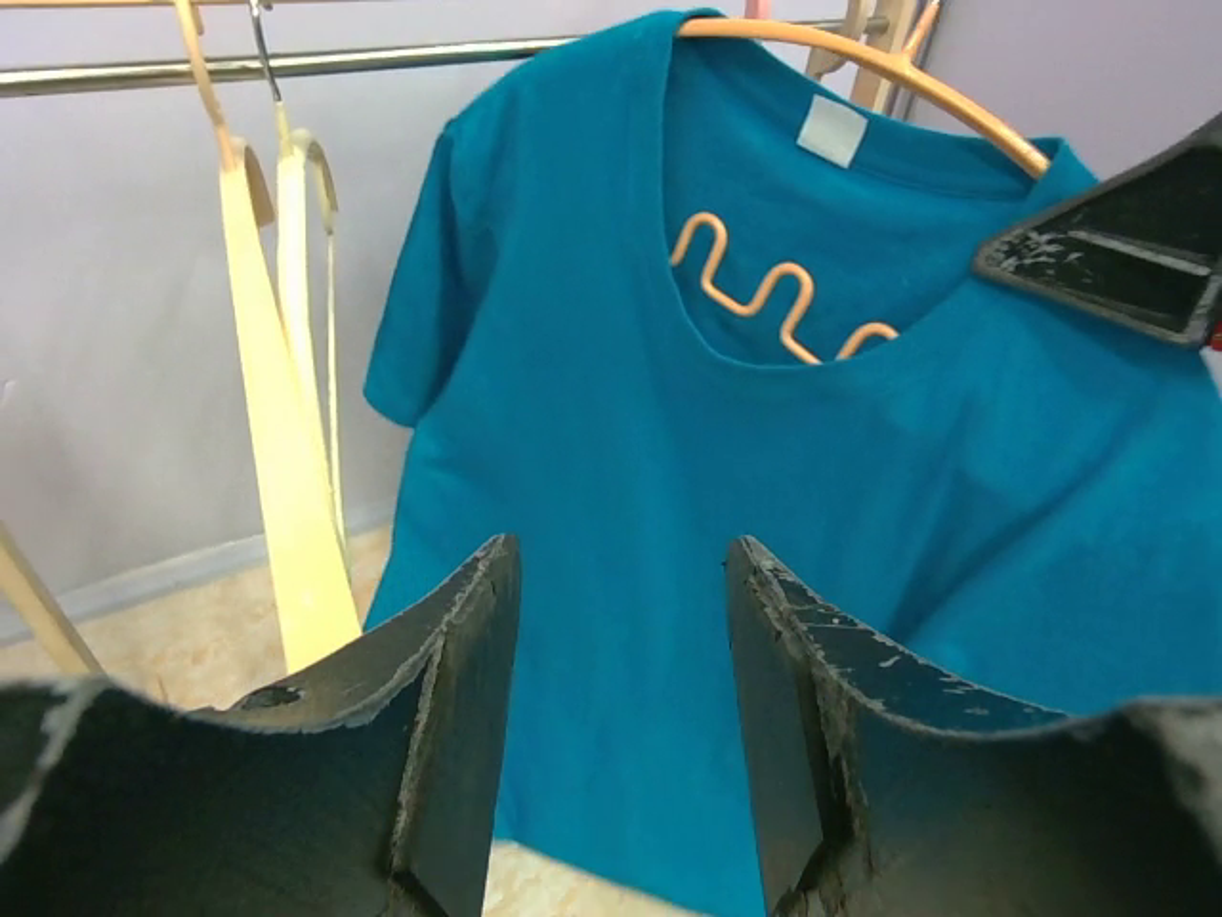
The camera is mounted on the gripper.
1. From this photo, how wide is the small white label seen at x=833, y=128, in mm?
25 millimeters
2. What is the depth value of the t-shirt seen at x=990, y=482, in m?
0.304 meters
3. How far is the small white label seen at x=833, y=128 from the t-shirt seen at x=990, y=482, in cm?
15.8 centimeters
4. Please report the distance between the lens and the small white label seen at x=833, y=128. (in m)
0.303 meters
